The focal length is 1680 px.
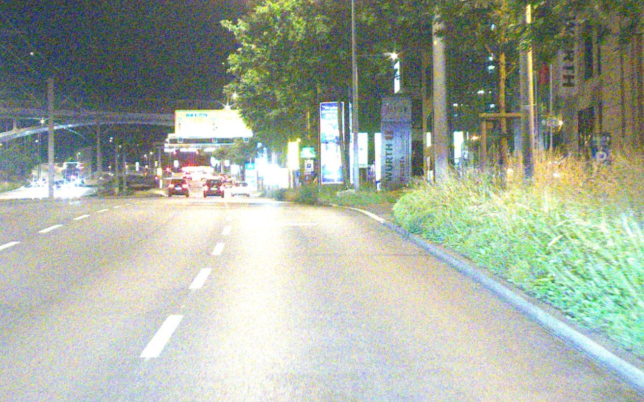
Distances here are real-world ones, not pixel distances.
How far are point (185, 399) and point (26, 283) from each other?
8929mm

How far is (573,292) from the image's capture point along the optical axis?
14722mm

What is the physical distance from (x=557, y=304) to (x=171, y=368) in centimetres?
476

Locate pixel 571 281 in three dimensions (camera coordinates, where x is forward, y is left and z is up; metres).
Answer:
(14.59, -2.17, -0.70)

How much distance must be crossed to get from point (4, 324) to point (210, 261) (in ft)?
28.2

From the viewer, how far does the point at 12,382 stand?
10917mm

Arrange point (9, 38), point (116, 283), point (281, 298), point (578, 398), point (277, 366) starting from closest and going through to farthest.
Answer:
point (578, 398) < point (277, 366) < point (281, 298) < point (116, 283) < point (9, 38)

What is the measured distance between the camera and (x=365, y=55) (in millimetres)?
65316

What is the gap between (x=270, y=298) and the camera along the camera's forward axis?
17.4 metres

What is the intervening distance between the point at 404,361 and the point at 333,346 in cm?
96

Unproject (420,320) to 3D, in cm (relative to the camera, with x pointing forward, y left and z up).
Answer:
(1508, -88, -107)

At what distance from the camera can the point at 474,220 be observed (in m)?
23.7

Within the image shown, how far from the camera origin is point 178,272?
2088 centimetres

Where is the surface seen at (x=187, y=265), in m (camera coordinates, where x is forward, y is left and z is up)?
(21.88, 1.75, -0.83)

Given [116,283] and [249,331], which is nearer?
[249,331]

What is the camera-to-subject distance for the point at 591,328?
1314cm

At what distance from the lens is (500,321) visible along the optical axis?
596 inches

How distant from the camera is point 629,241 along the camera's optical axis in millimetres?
14234

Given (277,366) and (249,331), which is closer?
(277,366)

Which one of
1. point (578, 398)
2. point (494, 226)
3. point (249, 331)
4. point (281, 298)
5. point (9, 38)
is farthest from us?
point (9, 38)

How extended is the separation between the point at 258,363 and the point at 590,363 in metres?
2.40

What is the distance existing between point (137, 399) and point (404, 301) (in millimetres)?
7132

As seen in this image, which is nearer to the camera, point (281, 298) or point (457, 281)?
point (281, 298)
